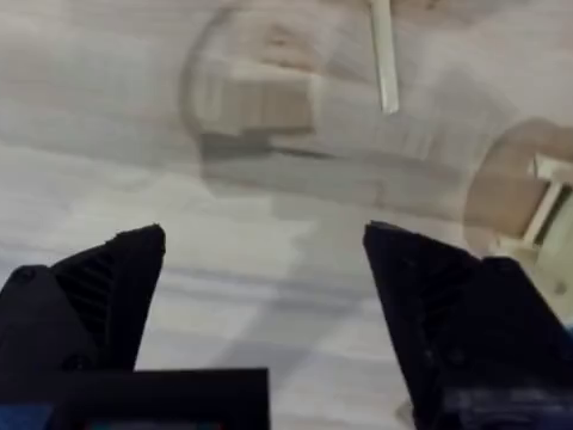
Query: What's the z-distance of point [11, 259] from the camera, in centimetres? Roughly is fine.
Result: 35 cm.
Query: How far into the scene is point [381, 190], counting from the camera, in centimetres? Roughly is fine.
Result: 35 cm.
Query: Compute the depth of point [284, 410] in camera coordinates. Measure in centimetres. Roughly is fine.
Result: 44 cm.
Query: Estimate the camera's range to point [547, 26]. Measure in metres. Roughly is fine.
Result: 0.31 m.
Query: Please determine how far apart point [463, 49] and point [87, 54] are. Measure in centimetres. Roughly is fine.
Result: 26 cm.
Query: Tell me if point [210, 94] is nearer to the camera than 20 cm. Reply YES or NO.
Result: NO.
